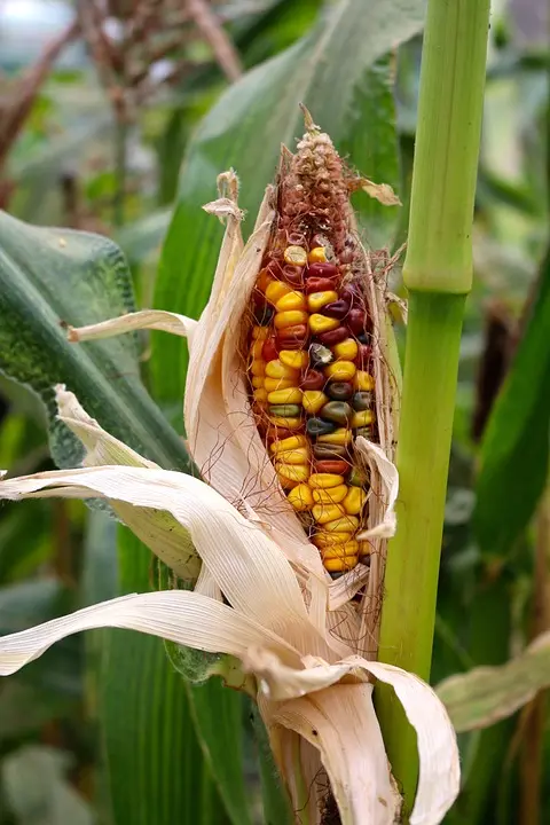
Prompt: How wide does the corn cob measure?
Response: 4.0 centimeters wide.

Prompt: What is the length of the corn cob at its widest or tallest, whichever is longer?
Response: About 14.5 centimeters.

